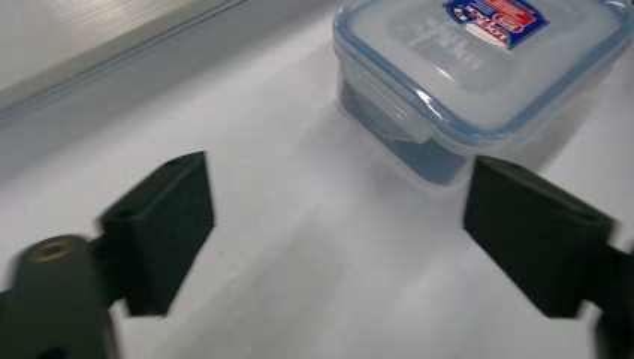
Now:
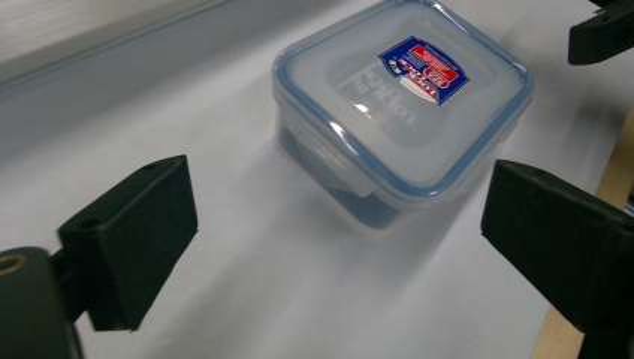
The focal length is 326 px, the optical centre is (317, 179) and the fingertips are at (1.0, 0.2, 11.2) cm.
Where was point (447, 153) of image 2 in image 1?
[519, 97]
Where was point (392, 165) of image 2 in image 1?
[455, 109]
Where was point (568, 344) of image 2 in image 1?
out of view
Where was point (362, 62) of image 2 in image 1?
[425, 11]
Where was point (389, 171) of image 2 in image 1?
[451, 114]
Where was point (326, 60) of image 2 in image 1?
[387, 12]
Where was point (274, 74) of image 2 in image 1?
[334, 28]
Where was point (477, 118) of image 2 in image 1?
[557, 62]
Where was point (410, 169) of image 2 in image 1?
[475, 113]
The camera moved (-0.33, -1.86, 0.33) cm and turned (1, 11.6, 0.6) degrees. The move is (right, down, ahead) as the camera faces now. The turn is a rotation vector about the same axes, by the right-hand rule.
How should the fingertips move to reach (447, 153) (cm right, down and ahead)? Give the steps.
Same point in image 1: (519, 97)
Lens distortion: small
Without the rotation = (519, 97) rotated by (-1, -11.6, -0.6) degrees = (436, 109)
Disparity in y = 109 - 153 = -44 px
Pixels from centre = 109 - 179 = -70 px
Depth = (focal length * move down - pixels from centre * move ahead) / disparity = (326 * (-1.86) - (-70) * 0.33) / (-44) = (-606.36 - (-23.1)) / (-44) = -583.26 / (-44) = 13.3 cm
Right of the camera = (x - centre x) * depth / focal length = (447 - 317) * 13.3 / 326 = 5.3 cm
Down from the camera = (y - centre y) * depth / focal length = (153 - 179) * 13.3 / 326 = -1.1 cm
Offset = (right, down, depth) - fingertips = (5.3, -1.1, 13.3) - (1.0, 0.2, 11.2) = (4.3, -1.3, 2.1) cm
Would closing now pinch that exact spot? no
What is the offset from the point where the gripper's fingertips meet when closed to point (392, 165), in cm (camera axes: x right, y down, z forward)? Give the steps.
Same point in image 1: (455, 109)
Lens distortion: small
Without the rotation = (455, 109) rotated by (-1, -11.6, -0.6) degrees = (381, 118)
Disparity in y = 118 - 165 = -47 px
Pixels from centre = 118 - 179 = -61 px
Depth = (focal length * move down - pixels from centre * move ahead) / disparity = (326 * (-1.86) - (-61) * 0.33) / (-47) = (-606.36 - (-20.13)) / (-47) = -586.23 / (-47) = 12.5 cm
Right of the camera = (x - centre x) * depth / focal length = (392 - 317) * 12.5 / 326 = 2.9 cm
Down from the camera = (y - centre y) * depth / focal length = (165 - 179) * 12.5 / 326 = -0.5 cm
Offset = (right, down, depth) - fingertips = (2.9, -0.5, 12.5) - (1.0, 0.2, 11.2) = (1.9, -0.7, 1.3) cm
Would closing now pinch that exact spot? no
